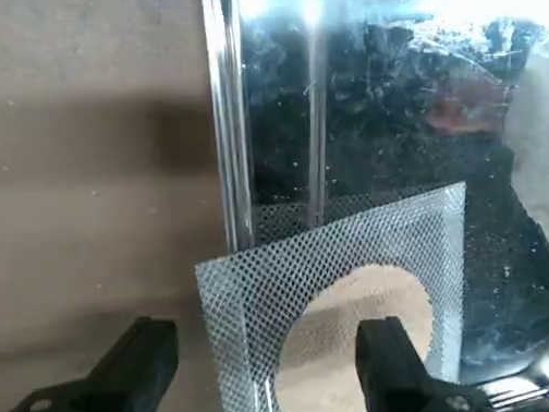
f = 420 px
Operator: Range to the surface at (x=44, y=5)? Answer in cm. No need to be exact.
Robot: 13 centimetres
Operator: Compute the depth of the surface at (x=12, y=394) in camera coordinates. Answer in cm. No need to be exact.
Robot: 17 centimetres
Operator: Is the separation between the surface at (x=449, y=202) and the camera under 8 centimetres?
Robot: nope
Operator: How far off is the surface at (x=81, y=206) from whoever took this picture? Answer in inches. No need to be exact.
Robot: 6 inches
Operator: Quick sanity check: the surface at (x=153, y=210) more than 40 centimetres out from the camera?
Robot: nope
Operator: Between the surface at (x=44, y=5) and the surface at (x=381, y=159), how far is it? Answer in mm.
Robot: 132 millimetres
